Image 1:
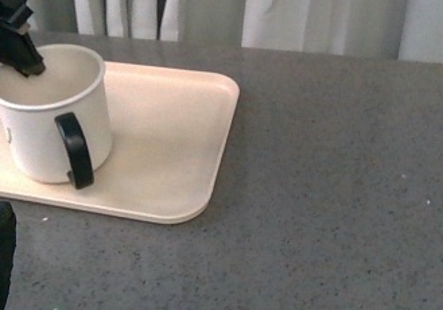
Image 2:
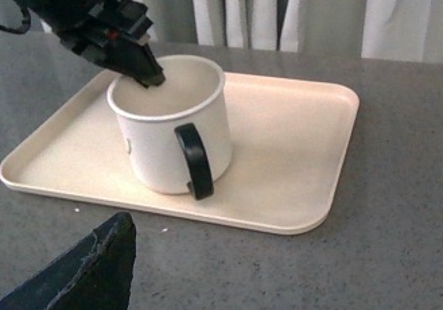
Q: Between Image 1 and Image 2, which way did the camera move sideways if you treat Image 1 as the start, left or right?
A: Left.
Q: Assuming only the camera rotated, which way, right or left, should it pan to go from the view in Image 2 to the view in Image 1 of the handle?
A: Right.
